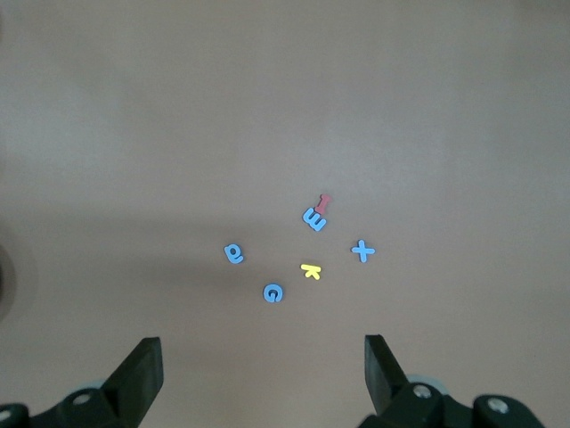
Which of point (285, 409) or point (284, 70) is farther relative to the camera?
point (285, 409)

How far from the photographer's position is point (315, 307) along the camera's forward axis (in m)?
0.589

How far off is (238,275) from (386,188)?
28.9 centimetres

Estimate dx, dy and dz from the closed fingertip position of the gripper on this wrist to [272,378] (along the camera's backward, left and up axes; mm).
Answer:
(-436, 14, -225)

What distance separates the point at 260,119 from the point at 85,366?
1.734ft

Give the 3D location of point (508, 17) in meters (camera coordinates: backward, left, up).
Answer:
(-0.549, -0.357, 0.318)

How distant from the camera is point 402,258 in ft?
1.904

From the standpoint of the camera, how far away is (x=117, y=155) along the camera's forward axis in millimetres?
576

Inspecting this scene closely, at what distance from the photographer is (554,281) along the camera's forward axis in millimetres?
579

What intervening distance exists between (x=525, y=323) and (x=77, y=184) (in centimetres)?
80.2

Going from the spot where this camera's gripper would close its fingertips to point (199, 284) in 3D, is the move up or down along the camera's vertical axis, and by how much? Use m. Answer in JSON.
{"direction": "down", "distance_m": 0.059}

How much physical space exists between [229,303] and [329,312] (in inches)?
6.81

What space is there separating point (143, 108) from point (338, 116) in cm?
32.3

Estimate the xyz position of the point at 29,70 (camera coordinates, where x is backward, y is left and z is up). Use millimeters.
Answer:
(-568, 427, 240)

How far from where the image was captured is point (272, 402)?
1.979 ft

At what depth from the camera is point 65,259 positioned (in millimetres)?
591

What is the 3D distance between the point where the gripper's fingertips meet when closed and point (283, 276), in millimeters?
425

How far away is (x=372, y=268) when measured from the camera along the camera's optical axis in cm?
58.2

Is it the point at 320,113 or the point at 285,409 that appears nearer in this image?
the point at 320,113

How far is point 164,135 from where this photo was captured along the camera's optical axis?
572mm

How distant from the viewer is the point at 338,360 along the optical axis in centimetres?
59.5

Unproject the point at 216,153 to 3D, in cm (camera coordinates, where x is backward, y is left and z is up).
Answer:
(-57.3, 11.6, 10.2)

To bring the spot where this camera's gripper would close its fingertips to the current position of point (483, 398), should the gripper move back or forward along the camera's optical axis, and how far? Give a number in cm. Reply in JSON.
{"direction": "back", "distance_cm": 5.8}

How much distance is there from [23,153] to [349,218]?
56.2 cm
